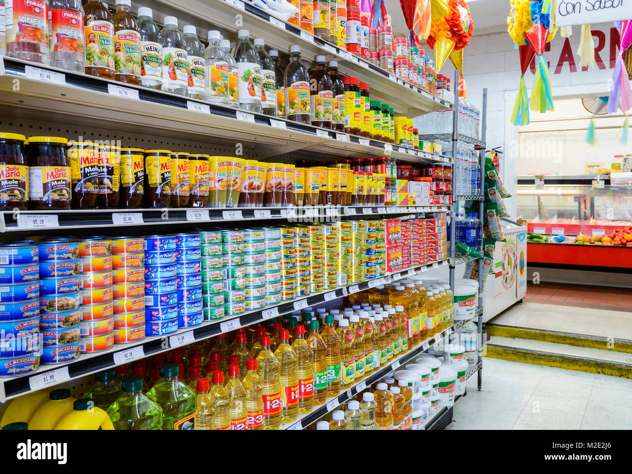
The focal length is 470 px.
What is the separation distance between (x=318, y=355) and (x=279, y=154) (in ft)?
3.90

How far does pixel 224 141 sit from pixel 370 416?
1.70 metres

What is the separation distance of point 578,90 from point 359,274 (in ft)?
19.6

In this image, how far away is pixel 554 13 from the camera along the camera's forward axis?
3.93m

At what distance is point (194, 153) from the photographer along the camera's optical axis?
238cm

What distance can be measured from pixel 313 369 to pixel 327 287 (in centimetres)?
43

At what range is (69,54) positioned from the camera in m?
1.29

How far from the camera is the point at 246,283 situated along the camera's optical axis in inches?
77.3

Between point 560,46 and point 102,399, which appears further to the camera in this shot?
point 560,46

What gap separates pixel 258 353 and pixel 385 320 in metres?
1.11

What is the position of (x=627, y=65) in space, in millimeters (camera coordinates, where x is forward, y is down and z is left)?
(5810, -2125, -3867)

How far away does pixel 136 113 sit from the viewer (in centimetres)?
172

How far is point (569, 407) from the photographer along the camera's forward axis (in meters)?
3.98

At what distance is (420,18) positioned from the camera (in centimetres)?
348

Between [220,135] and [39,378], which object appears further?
[220,135]

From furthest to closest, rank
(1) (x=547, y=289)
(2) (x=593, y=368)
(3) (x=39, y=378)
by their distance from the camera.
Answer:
(1) (x=547, y=289), (2) (x=593, y=368), (3) (x=39, y=378)

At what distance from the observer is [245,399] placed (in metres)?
1.88

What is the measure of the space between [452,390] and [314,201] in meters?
2.14

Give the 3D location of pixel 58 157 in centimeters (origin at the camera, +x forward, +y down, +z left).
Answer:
(129, -22, 71)

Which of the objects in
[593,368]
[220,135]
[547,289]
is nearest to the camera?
[220,135]

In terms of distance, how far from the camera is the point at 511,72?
7400 millimetres

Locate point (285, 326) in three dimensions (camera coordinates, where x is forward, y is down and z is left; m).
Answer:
(2.40, 0.46, 0.16)

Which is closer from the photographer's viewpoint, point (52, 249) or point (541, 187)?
point (52, 249)
